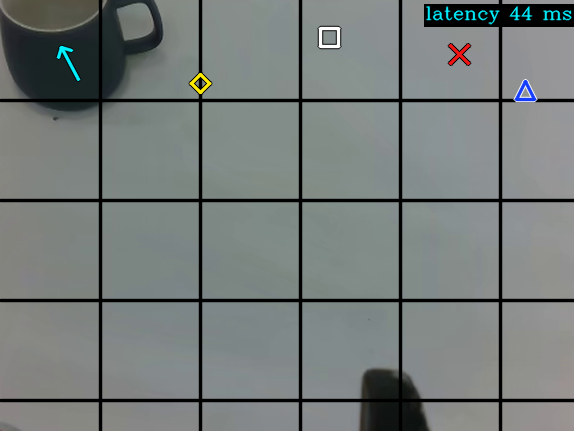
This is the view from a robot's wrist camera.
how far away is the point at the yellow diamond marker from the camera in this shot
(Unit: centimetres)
61.4 centimetres

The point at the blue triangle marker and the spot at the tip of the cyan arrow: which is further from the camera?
the point at the blue triangle marker

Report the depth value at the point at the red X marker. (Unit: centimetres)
65.4 centimetres

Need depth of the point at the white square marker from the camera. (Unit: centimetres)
65.3 centimetres

